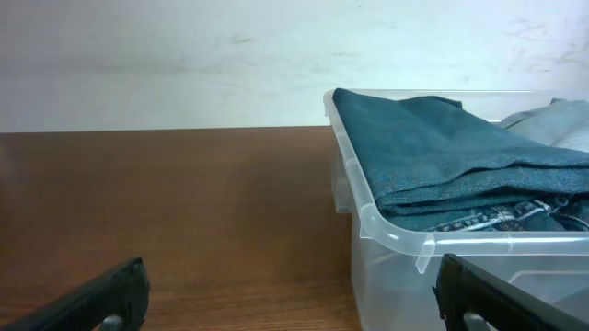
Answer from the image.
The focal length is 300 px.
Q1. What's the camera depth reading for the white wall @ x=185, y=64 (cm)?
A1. 56.6 cm

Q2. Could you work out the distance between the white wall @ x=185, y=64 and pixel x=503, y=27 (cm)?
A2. 61.4 cm

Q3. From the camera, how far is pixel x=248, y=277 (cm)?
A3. 29.9 cm

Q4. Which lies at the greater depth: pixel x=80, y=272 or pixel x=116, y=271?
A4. Pixel x=80, y=272

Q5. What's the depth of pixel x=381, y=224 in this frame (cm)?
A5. 16.9 cm

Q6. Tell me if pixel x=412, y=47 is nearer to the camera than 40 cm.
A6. No

